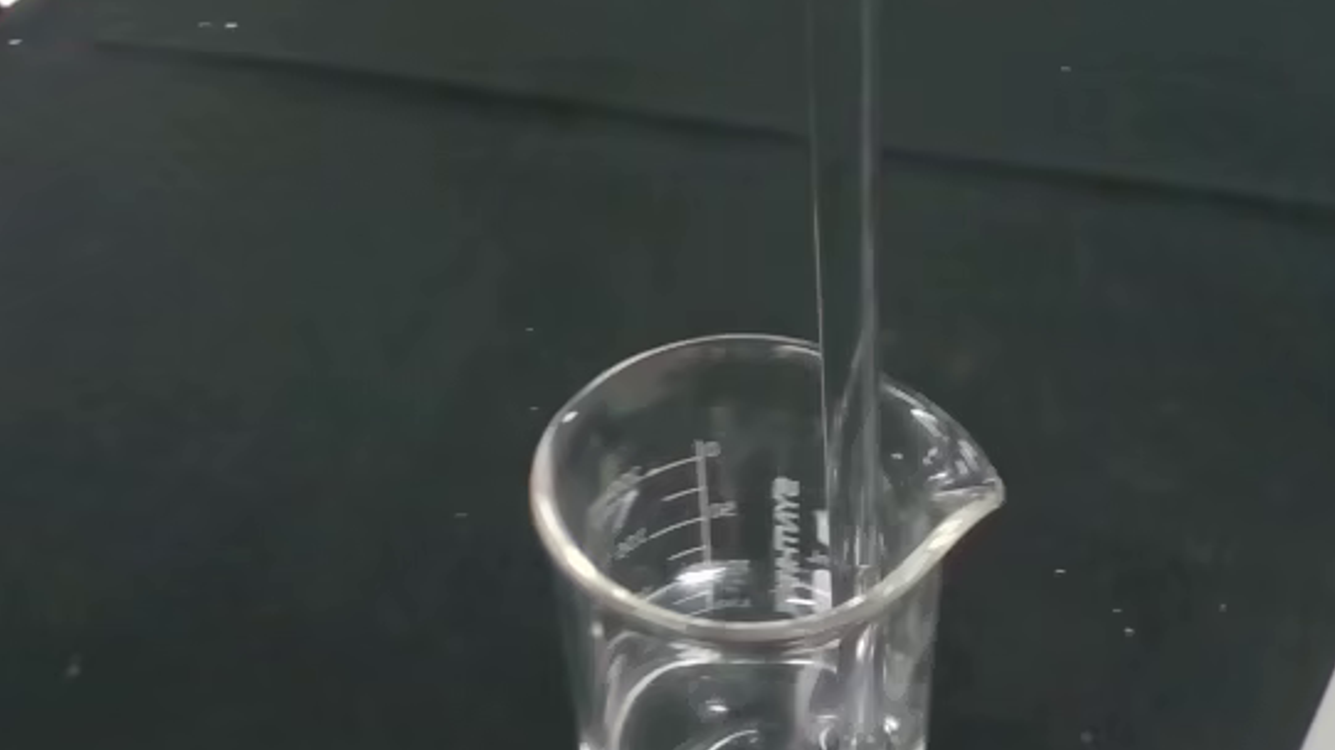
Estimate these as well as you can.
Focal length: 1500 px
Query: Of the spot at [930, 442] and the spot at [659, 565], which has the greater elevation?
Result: It's the spot at [930, 442].
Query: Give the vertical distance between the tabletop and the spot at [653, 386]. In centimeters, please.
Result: Its height is 9.1 centimeters.
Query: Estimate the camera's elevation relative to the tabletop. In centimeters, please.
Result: The camera is at 27.5 centimeters.
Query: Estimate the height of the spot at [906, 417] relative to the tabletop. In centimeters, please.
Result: It's 9.2 centimeters up.
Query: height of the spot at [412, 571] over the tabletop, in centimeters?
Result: Its height is 0.0 centimeters.
